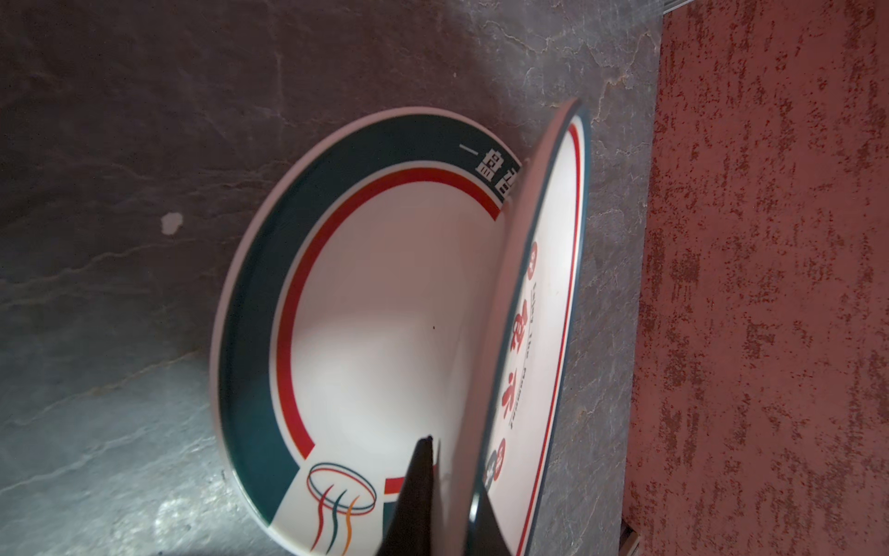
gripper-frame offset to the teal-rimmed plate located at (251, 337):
Left by 66 millimeters; up by 20 millimeters; forward by 30 millimeters
